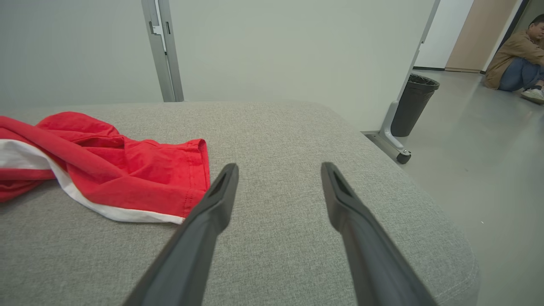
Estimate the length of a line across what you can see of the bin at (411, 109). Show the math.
True size ≈ 34.1 cm
Endpoints: (401, 136), (425, 77)
Size in pixels = √((425 − 401)² + (136 − 77)²) = 64 px
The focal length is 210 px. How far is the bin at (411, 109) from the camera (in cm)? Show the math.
Depth = focal length × true size ÷ size in pixels = 210 × 34.1 ÷ 64 = 111.9 cm
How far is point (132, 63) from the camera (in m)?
0.66
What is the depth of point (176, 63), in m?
0.70
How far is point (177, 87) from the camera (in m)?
0.74
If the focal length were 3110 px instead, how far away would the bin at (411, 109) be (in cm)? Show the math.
Depth = focal length × true size ÷ size in pixels = 3110 × 34.1 ÷ 64 = 1657.0 cm
